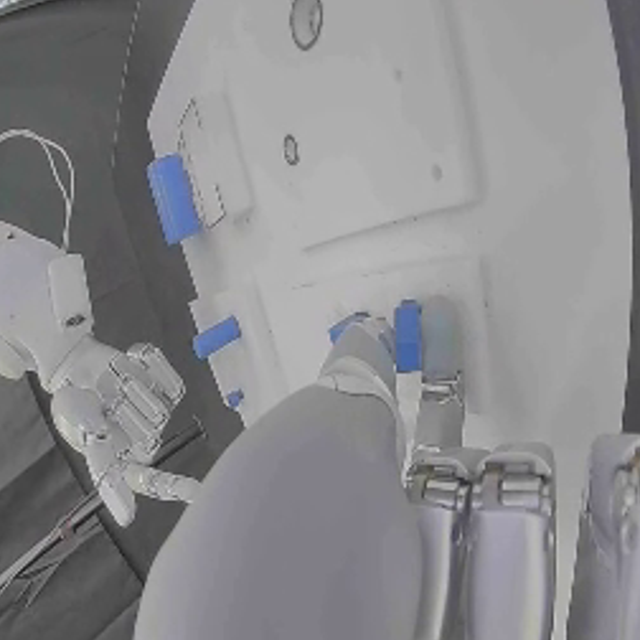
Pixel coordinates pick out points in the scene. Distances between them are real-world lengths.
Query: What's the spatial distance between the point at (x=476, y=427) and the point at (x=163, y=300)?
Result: 571 millimetres
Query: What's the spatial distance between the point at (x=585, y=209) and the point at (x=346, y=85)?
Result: 96 millimetres
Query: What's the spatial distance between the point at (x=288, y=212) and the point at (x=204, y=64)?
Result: 131 millimetres
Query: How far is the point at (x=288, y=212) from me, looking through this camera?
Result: 187 millimetres
